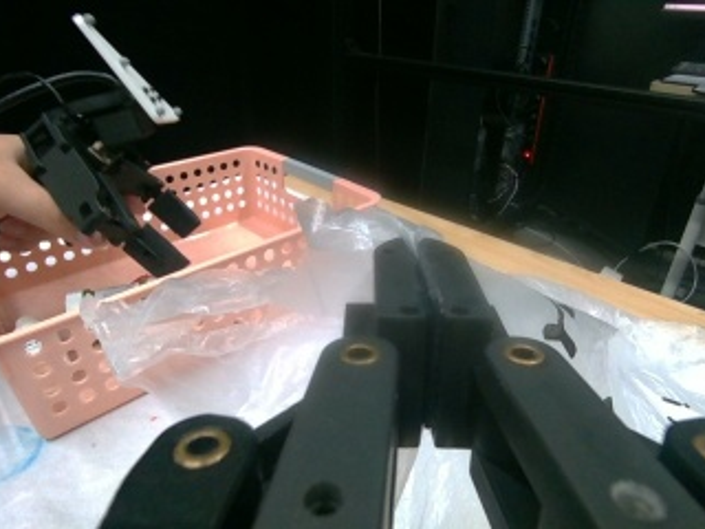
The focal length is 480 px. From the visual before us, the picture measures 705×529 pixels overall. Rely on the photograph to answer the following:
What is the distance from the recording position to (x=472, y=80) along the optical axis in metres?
1.136

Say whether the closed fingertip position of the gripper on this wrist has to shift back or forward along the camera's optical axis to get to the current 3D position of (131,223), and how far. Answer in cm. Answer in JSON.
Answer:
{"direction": "forward", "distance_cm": 20.3}

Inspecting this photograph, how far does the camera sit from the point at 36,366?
0.264 metres

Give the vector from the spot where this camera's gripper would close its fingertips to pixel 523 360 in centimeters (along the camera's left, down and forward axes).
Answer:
(-1.1, 0.8, -4.1)

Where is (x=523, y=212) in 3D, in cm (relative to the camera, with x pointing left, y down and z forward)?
(-73.6, -22.3, 202.8)

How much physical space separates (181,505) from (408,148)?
59.72 inches

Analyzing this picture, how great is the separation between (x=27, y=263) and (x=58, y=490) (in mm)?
235

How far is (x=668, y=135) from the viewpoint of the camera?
152.9 cm

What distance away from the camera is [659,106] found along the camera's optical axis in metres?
0.881

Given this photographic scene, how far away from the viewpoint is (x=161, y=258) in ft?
1.080

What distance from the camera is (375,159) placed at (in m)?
1.647

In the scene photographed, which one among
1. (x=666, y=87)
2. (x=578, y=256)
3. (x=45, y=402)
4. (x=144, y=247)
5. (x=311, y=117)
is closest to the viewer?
(x=45, y=402)

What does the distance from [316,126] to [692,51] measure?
1306mm

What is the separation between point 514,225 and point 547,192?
0.202 metres

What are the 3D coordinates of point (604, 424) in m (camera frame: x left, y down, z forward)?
(-0.031, 0.019, 0.056)

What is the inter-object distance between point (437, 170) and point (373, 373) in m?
1.543

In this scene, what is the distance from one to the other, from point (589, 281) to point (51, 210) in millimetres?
460

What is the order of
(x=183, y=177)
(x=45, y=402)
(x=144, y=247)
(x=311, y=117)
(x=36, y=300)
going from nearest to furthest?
(x=45, y=402), (x=144, y=247), (x=36, y=300), (x=183, y=177), (x=311, y=117)

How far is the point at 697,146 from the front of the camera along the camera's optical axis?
142.7 centimetres

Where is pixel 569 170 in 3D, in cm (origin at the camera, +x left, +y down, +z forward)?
(-87.8, -37.9, 189.2)

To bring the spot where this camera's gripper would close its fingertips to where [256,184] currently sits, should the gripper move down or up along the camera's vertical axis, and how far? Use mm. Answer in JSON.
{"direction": "up", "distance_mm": 95}

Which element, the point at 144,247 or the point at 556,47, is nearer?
the point at 144,247

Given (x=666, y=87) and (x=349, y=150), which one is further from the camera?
(x=349, y=150)

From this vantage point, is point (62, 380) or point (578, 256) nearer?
point (62, 380)

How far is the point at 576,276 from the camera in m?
0.474

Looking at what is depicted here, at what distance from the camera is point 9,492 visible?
0.263 m

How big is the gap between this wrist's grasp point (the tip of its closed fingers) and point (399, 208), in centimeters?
54.1
